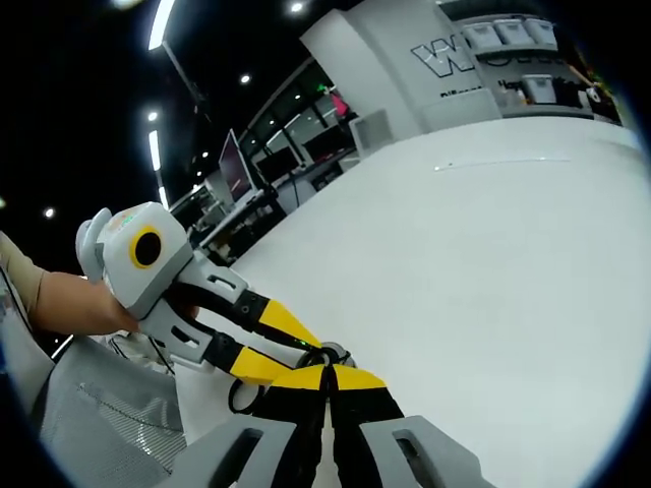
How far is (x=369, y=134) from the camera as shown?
1581 millimetres

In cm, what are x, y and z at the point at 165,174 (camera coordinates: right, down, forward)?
(-315.3, -162.3, 305.9)

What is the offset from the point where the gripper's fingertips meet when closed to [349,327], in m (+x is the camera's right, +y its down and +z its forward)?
(0.014, -0.003, 0.048)

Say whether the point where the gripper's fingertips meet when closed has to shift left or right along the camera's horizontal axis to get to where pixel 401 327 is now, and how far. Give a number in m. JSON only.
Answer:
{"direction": "right", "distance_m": 0.050}

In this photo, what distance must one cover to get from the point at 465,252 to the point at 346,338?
0.130 m

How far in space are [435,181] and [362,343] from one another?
1.019 ft

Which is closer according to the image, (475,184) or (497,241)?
(497,241)

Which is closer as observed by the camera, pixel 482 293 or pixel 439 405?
pixel 439 405

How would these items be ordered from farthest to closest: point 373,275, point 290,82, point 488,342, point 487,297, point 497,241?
point 290,82
point 373,275
point 497,241
point 487,297
point 488,342

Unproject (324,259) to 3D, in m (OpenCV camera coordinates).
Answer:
(-0.004, 0.003, 0.296)

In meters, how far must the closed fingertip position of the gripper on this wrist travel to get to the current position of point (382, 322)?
0.053

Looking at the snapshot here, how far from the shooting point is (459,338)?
0.370 ft

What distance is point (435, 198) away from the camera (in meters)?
0.277

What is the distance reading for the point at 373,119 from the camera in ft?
4.965

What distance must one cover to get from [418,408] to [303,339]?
88 millimetres

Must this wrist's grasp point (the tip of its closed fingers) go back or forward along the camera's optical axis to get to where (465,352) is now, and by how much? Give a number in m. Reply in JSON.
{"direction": "back", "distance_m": 0.023}

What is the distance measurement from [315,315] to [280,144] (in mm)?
4303

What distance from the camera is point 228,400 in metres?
0.153

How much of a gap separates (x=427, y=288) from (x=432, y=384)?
0.083 metres

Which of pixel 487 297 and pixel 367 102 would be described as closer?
pixel 487 297

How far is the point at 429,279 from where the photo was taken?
16.9cm

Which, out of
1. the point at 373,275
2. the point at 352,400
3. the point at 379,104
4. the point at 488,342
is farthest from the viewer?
the point at 379,104

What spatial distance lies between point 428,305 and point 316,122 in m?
3.810

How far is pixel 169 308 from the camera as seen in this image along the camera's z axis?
12.3cm

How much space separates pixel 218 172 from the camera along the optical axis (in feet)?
14.515

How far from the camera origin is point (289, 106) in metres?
3.094

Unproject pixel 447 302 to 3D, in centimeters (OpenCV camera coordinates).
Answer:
(8.8, 3.3, 14.0)
